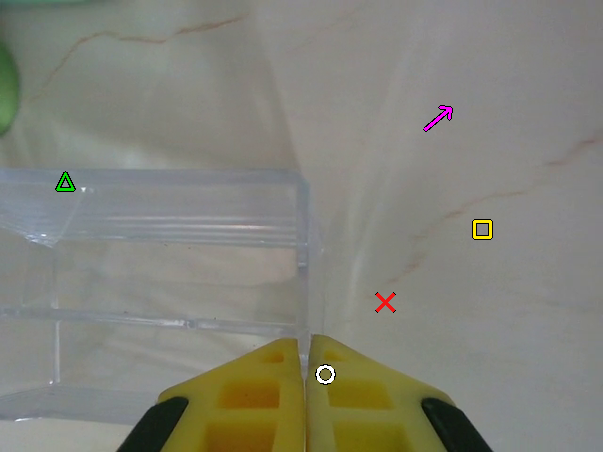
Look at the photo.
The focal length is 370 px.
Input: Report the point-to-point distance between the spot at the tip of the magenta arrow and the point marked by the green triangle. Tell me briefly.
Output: Approximately 15.4 cm.
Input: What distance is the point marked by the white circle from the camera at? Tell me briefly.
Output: Approximately 7.1 cm.
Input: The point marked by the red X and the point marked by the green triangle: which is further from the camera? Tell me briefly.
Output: Probably the point marked by the green triangle.
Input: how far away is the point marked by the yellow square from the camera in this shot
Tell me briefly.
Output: 11.9 cm from the camera.
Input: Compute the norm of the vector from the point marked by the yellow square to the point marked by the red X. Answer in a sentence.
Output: My estimate is 4.0 cm.
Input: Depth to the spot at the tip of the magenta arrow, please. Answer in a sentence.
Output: It's roughly 11.8 cm from the lens.
